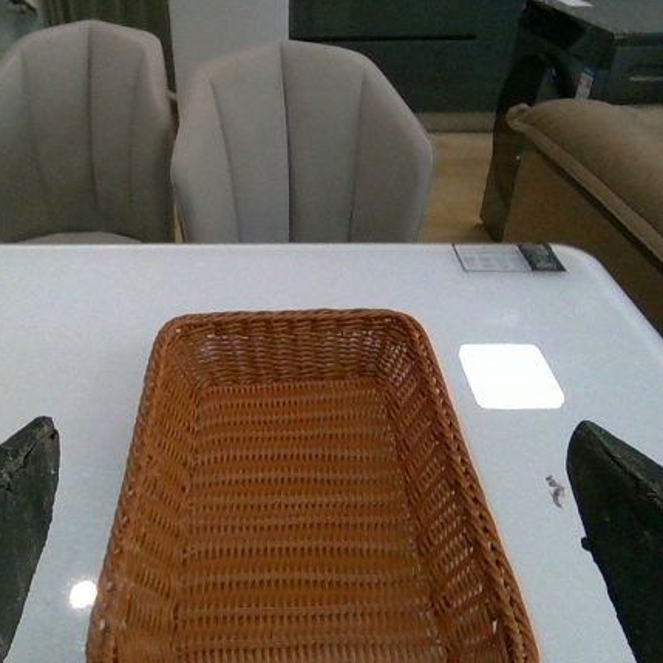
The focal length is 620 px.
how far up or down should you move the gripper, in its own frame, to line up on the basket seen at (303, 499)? down 11.9 inches
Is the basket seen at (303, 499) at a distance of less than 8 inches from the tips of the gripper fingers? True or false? false
